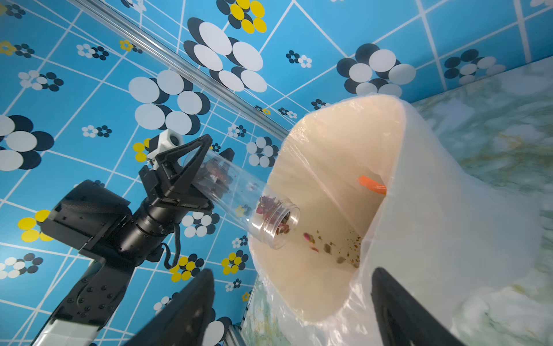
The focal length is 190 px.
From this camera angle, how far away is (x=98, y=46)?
0.56m

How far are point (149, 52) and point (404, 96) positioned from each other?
0.78 metres

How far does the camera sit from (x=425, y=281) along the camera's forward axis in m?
0.14

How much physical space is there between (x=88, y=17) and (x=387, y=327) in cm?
89.8

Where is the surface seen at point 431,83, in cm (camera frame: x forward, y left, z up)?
(44.5, -33.2, 18.6)

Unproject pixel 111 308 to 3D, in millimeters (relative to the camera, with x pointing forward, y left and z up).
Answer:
(268, 244, -180)

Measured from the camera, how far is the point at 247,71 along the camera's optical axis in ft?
2.04

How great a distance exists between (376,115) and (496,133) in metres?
0.28

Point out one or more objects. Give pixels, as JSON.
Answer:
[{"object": "tall clear jar", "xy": [248, 198]}, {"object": "cream bin", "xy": [398, 134]}]

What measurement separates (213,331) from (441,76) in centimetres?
97.1

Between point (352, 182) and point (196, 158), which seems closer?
point (196, 158)

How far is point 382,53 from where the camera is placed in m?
0.42

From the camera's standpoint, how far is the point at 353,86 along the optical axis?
528 millimetres

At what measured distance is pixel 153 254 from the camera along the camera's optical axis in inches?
12.43

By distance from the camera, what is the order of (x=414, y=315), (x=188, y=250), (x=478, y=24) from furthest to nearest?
(x=188, y=250) → (x=478, y=24) → (x=414, y=315)

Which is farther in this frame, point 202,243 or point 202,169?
point 202,243

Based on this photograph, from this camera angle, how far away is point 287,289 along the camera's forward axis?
18.7 cm

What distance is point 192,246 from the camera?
658 millimetres
